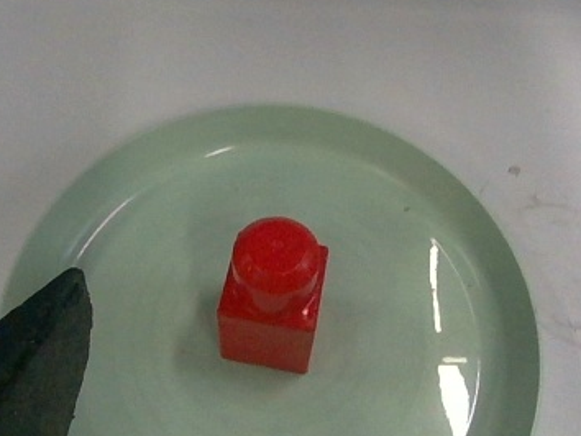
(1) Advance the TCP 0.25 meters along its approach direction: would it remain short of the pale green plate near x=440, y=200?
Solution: No.
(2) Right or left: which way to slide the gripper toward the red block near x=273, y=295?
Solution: Left.
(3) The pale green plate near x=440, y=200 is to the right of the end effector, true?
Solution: Yes.
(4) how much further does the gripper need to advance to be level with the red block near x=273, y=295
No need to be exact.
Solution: 7 centimeters.
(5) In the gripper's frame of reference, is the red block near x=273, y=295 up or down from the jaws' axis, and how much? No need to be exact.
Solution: Down by 7 centimeters.
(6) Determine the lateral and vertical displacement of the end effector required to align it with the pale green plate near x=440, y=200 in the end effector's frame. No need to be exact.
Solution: Right by 4 centimeters, down by 9 centimeters.
